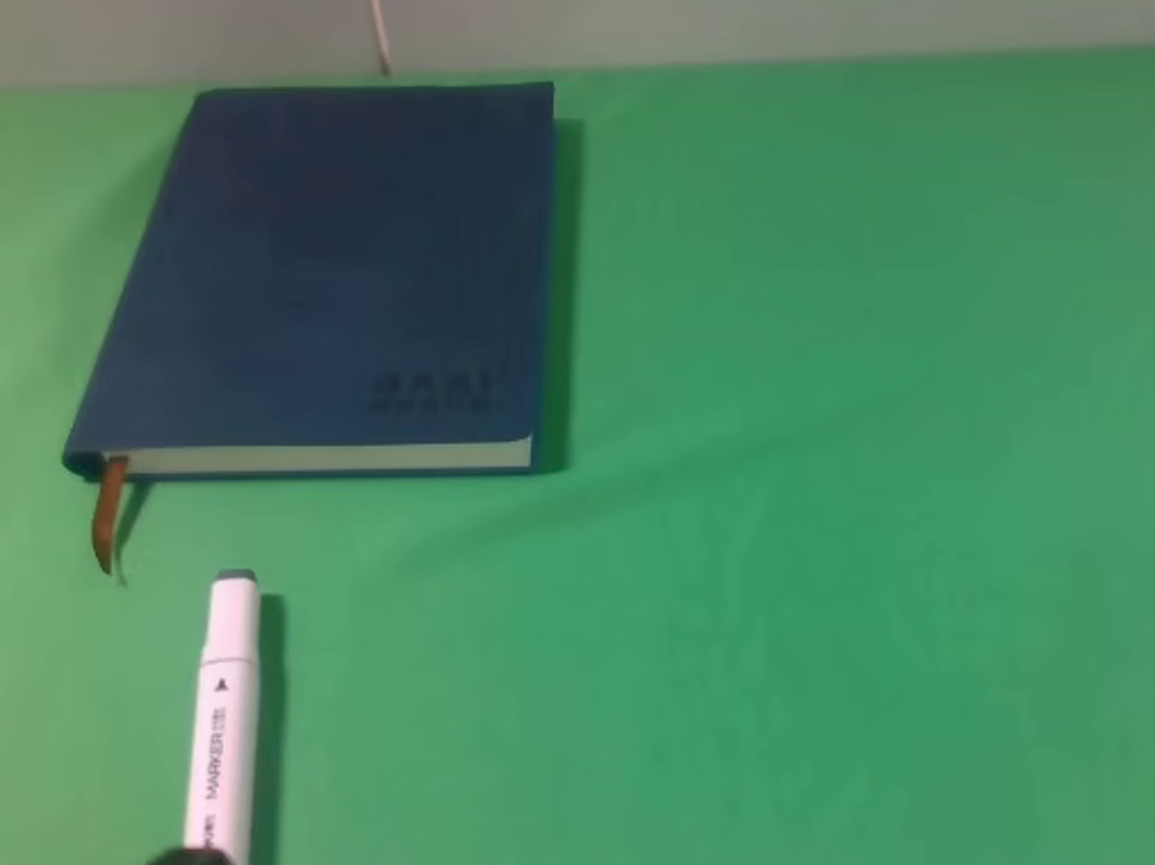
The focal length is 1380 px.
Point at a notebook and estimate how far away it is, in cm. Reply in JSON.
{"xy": [331, 310], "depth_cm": 51.3}
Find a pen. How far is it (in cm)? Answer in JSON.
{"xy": [224, 720], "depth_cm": 39.9}
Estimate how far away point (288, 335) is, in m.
0.51
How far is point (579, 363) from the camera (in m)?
0.52
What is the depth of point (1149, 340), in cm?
53.7
